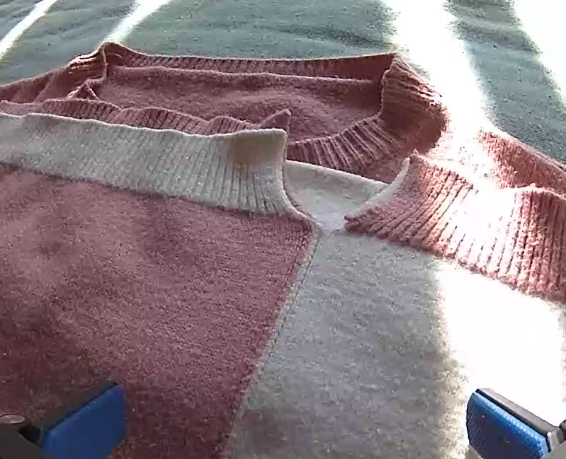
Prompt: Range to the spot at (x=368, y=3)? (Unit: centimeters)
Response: 32.2 centimeters, roughly.

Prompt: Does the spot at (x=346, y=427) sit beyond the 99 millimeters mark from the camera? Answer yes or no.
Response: yes

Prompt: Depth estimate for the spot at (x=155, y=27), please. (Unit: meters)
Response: Roughly 0.352 meters from the viewpoint.

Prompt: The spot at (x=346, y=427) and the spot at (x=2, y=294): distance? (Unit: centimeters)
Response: Looks like 14.9 centimeters.

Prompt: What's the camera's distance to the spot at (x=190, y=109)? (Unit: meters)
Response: Roughly 0.270 meters.

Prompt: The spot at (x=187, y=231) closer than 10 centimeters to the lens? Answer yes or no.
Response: no

